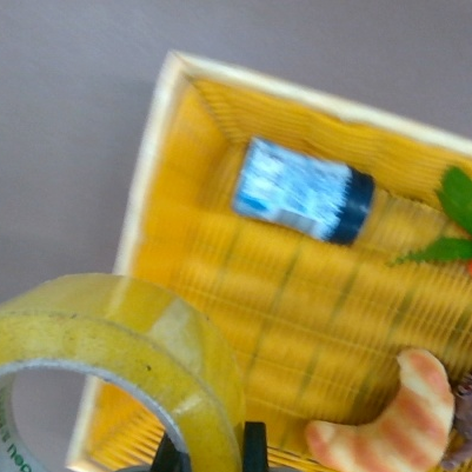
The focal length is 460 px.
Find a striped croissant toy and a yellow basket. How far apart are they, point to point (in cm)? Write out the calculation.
Striped croissant toy: pixel (393, 447), depth ≈ 32.5 cm
Yellow basket: pixel (318, 317), depth ≈ 33.7 cm
Gap in the image plane ≈ 10.7 cm
Depth gap = 33.7 − 32.5 = 1.2 cm
Straight-line distance = √(gap in the image plane² + depth gap²) = √(10.7² + 1.2²) = 10.8 cm
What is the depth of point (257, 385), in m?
0.355
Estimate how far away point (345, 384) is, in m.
0.350
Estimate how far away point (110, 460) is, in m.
0.326
